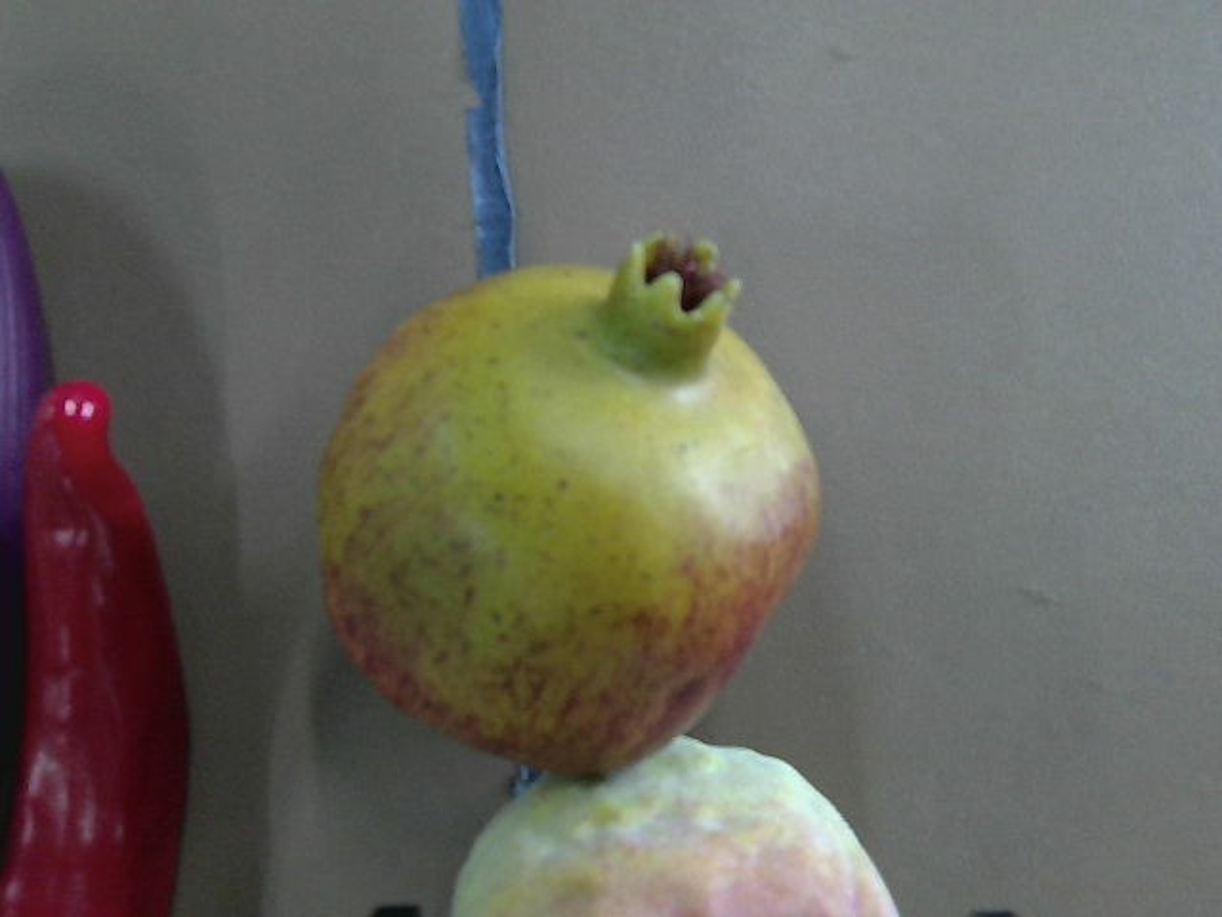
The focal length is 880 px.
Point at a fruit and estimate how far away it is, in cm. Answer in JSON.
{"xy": [569, 486], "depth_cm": 11.0}
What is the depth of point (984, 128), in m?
0.196
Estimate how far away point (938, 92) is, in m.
0.196
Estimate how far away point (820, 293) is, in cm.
19.1
